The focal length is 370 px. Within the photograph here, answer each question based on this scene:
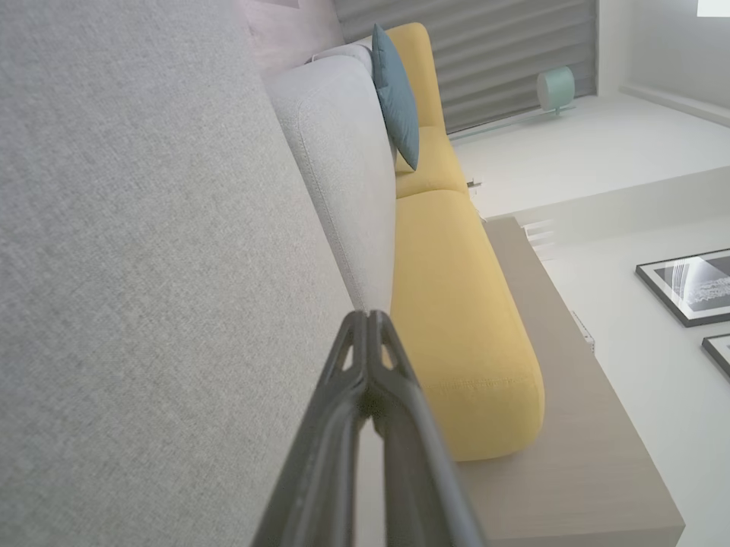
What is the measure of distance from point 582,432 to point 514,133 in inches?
109.99

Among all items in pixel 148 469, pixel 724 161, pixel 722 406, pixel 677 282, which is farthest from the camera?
pixel 724 161

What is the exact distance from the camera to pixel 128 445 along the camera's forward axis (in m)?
0.148

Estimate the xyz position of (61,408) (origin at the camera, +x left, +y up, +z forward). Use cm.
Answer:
(10.9, -4.8, 12.8)

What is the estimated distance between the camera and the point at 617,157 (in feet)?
7.145

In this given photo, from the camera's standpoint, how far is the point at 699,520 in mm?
874

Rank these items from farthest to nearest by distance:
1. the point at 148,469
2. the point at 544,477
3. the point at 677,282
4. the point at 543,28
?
the point at 543,28 > the point at 677,282 > the point at 544,477 > the point at 148,469

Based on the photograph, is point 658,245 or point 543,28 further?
point 543,28

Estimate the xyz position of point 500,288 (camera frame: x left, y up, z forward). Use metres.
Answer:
(-0.385, -0.043, 1.053)

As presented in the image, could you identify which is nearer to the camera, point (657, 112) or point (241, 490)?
point (241, 490)

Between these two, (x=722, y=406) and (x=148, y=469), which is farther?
(x=722, y=406)

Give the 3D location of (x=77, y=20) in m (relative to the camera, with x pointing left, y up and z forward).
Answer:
(0.130, 0.115, 0.165)

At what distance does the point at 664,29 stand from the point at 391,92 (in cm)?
265.9

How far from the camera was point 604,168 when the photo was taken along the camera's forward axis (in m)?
2.116

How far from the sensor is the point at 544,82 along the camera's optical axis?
2924 mm

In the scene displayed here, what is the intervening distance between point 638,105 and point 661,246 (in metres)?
1.685

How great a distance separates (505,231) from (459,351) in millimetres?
1208

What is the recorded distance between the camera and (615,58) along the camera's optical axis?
3.237 metres

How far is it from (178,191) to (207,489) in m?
0.158

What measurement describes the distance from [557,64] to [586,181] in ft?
6.273

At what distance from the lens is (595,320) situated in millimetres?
1552

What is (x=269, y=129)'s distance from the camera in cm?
36.1

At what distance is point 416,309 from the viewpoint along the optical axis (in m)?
1.002
